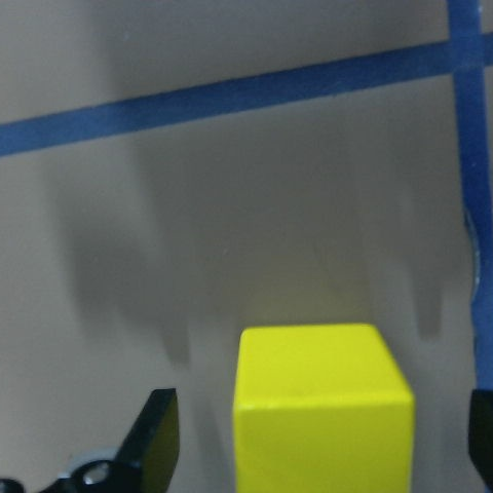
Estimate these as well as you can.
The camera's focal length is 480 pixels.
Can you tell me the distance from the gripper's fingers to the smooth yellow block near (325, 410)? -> 0.9 in.
